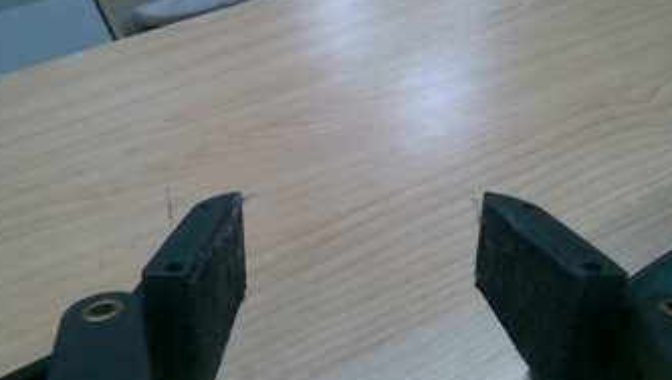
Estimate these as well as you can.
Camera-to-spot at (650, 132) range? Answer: 27.0 centimeters
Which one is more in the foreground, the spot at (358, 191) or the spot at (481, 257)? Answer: the spot at (481, 257)
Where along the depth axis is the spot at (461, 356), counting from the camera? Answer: 18.6 centimeters
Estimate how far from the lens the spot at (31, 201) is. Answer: 28.6 centimeters
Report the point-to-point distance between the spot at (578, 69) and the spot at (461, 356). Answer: 24.2 centimeters
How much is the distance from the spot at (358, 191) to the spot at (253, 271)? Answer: 7.8 centimeters
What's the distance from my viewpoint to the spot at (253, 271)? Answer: 22.8 centimeters
